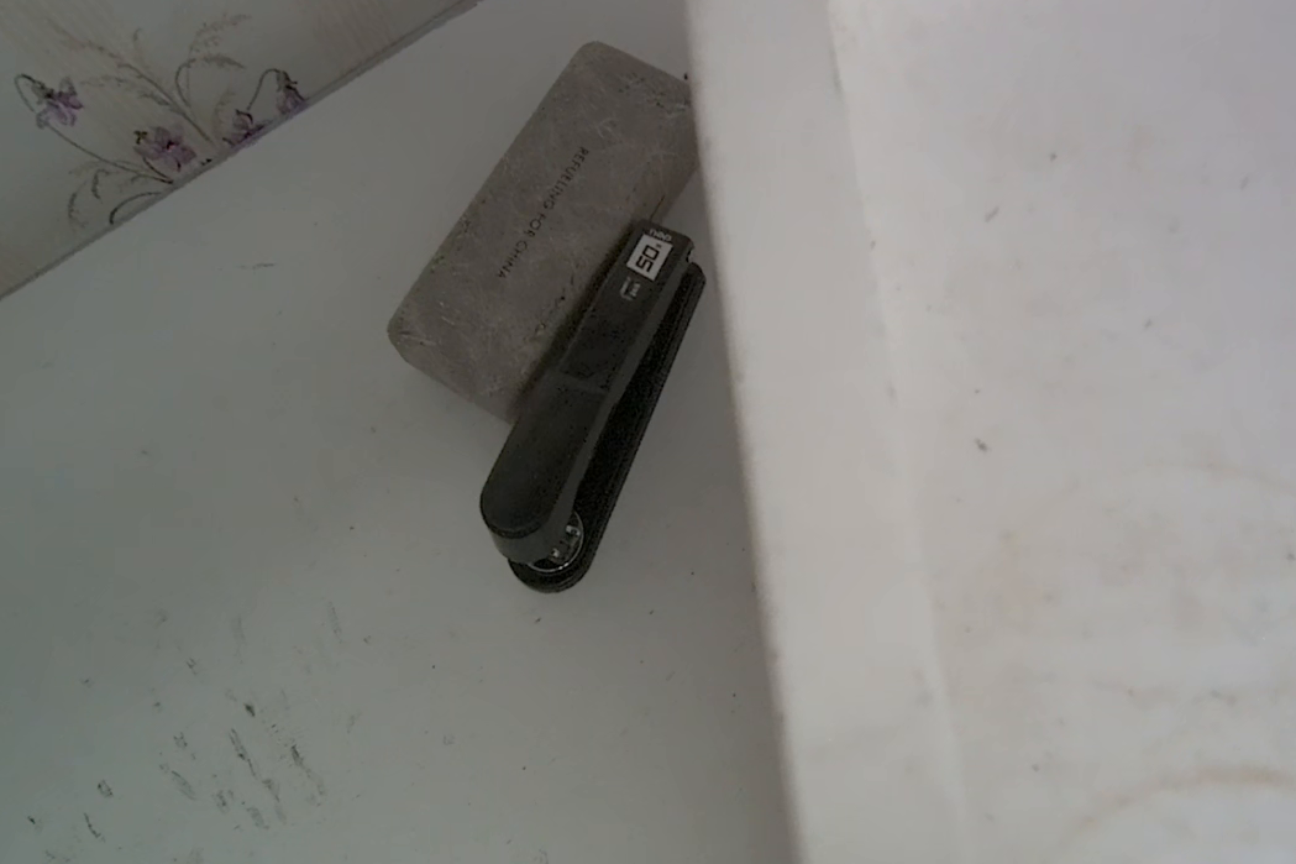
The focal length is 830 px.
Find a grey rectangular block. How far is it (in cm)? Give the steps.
Pixel: (601, 158)
Endpoints: (441, 382), (663, 72)
Size in pixels = √((663 − 441)² + (382 − 72)²) = 381 px
True size ≈ 16.2 cm
Distance = focal length × true size / size in pixels = 830 × 16.2 / 381 = 35.3 cm
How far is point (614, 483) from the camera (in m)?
0.359
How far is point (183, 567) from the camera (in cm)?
36.1
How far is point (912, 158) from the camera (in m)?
0.117
